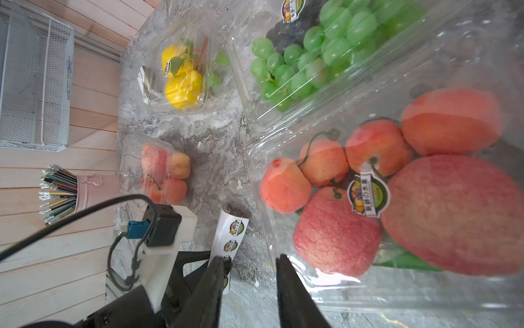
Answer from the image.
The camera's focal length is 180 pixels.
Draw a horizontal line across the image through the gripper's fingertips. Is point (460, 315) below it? yes
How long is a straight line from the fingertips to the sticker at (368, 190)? ~7.9 centimeters
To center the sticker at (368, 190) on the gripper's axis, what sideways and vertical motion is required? right 6.9 centimeters, up 2.5 centimeters
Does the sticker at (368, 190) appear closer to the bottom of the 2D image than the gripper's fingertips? no
